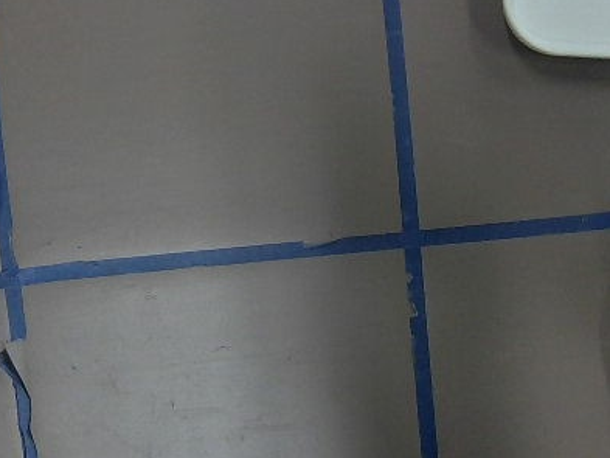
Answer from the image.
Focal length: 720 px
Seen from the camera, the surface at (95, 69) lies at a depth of 42.4 cm.
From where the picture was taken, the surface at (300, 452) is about 43.1 cm away.
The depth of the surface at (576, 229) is 42.9 cm.
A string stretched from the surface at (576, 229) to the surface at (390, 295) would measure 11.6 cm.
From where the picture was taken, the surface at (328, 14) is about 42.5 cm away.
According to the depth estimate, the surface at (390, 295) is 42.9 cm from the camera.
